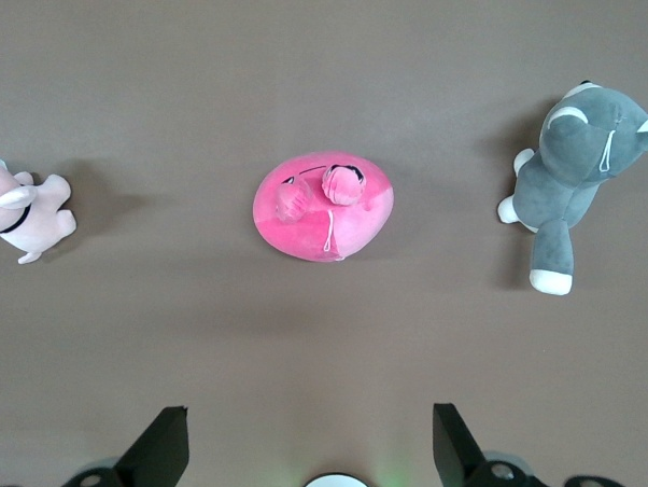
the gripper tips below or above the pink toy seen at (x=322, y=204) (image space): below
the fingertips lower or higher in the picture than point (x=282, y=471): higher
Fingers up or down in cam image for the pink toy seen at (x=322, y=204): up
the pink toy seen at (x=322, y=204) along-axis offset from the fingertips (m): 0.342
